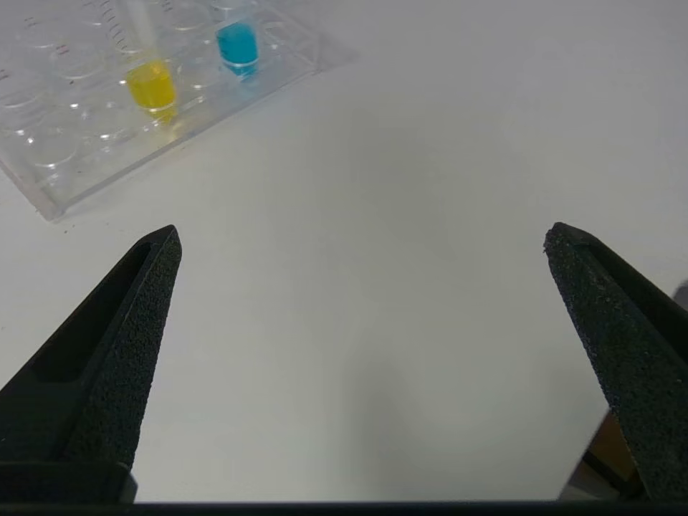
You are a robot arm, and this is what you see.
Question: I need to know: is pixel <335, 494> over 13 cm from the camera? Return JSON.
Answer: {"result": true}

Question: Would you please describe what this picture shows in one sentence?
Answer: Two dark gripper fingers reach over a pale, mostly bare surface, with a clear plastic rack at the upper left holding a yellow item and a blue item.

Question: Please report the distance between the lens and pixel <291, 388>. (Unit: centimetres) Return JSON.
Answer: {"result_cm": 25.5}

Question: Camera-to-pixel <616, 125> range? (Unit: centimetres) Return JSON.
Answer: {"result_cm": 41.5}

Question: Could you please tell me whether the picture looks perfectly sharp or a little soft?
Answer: The picture looks a little soft.

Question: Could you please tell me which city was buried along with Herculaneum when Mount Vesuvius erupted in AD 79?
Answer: Pompeii was buried in that eruption.

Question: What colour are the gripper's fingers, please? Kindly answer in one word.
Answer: Black

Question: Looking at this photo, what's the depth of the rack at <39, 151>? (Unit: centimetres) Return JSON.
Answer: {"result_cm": 31.2}

